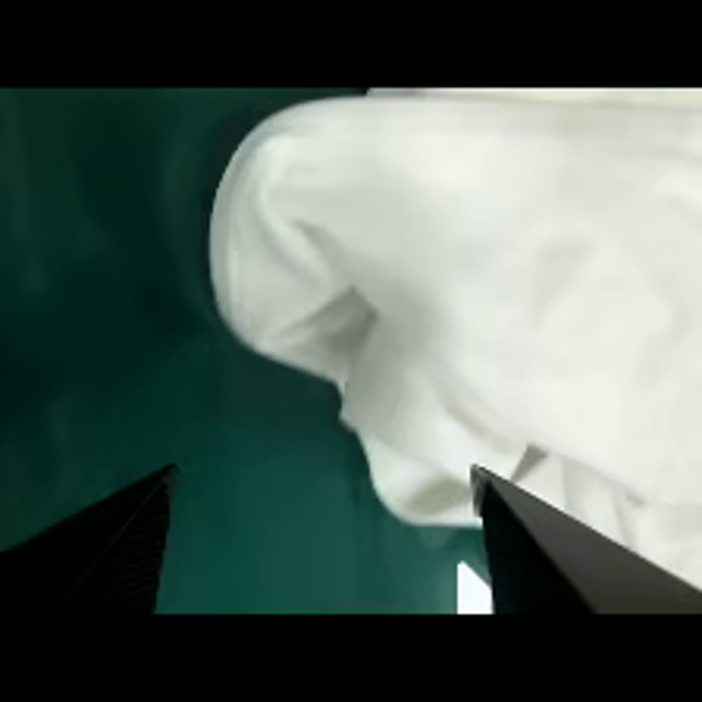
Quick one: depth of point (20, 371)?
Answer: Approx. 0.194 m.
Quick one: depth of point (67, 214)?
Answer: Approx. 0.190 m.
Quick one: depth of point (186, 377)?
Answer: Approx. 0.217 m.
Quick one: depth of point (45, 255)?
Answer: Approx. 0.190 m.
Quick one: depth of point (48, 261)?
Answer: Approx. 0.191 m.
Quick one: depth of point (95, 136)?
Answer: Approx. 0.189 m.
